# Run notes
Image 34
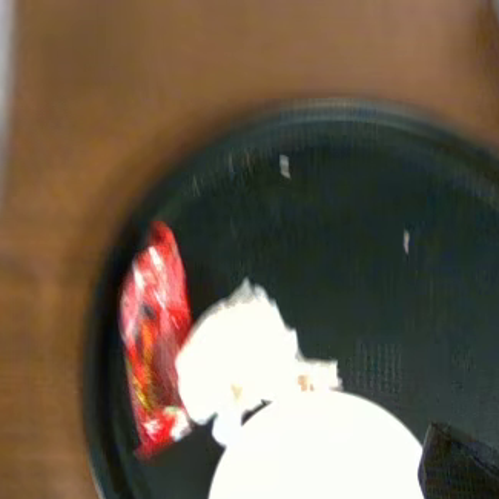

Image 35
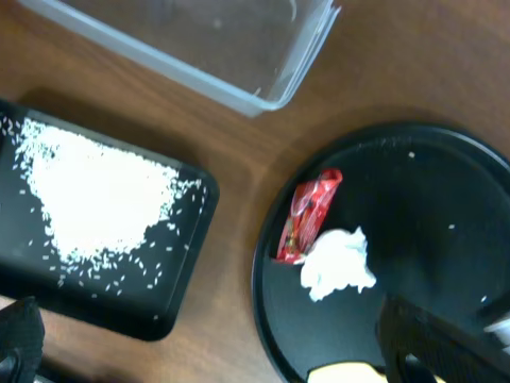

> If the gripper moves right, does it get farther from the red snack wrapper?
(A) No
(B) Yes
A
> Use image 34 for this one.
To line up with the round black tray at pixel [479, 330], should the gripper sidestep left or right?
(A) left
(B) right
B
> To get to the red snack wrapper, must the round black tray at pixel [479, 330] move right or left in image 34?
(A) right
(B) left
B
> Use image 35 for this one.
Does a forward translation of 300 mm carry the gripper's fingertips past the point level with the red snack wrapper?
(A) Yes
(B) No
A
